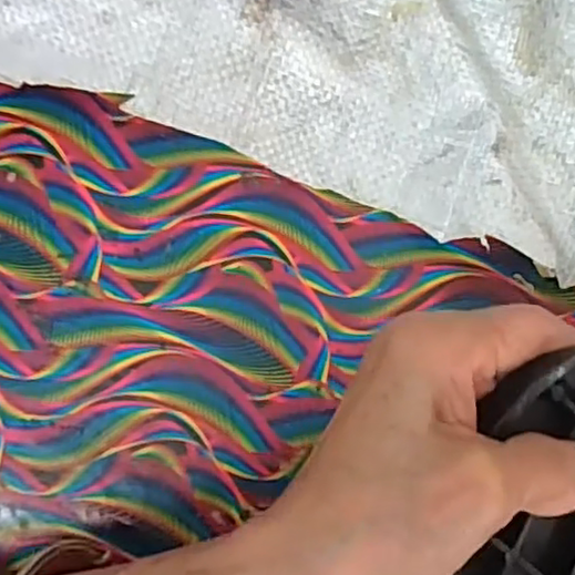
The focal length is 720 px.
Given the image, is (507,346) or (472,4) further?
(472,4)

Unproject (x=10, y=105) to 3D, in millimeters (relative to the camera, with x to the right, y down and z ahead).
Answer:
(-109, -74, 322)

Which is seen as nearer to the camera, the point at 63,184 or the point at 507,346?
the point at 507,346

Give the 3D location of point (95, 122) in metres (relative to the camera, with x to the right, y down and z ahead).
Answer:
(-0.076, -0.068, 0.318)

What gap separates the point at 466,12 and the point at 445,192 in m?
0.09

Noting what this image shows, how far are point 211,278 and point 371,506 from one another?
146 millimetres

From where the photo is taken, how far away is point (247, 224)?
1.023 ft

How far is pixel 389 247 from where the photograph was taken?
0.31 meters

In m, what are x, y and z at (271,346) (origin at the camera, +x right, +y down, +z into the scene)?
(-0.004, 0.024, 0.304)

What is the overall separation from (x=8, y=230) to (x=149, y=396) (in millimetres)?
87

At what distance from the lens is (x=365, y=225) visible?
30.8 cm

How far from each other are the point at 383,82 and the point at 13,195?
158 millimetres

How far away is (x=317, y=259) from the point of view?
308 millimetres

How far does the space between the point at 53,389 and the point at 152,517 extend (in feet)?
0.21

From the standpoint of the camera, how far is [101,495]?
0.986ft

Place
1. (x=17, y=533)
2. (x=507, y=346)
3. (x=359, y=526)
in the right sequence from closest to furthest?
(x=359, y=526) < (x=507, y=346) < (x=17, y=533)

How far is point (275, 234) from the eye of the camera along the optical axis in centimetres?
31.0

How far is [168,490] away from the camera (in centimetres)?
30.0

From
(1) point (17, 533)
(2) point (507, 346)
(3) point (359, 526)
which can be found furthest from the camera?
(1) point (17, 533)

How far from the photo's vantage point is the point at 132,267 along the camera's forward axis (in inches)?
12.25

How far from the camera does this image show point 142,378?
305 millimetres

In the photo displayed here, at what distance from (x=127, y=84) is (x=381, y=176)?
10.8 centimetres

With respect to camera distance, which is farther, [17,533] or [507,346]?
[17,533]
